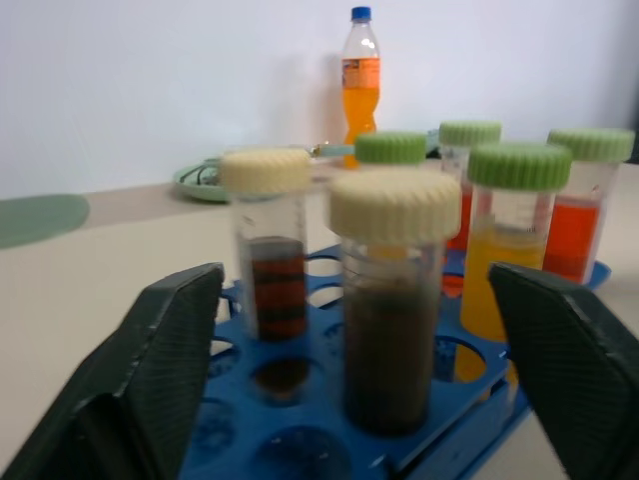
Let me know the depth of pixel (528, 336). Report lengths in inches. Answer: 3.3
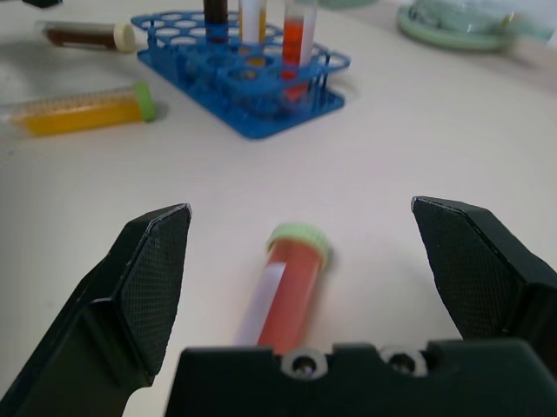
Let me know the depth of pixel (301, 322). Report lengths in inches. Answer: 6.7
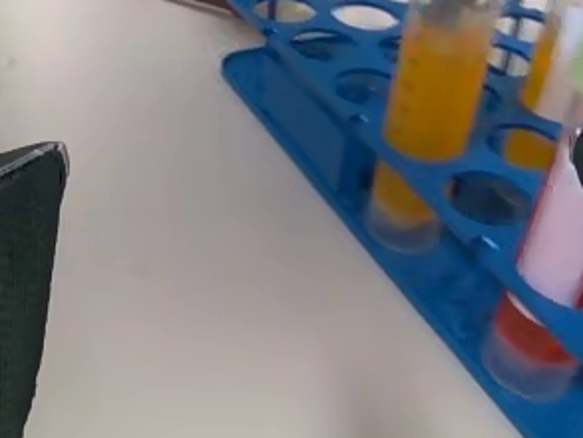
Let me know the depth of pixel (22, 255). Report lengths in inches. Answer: 3.4
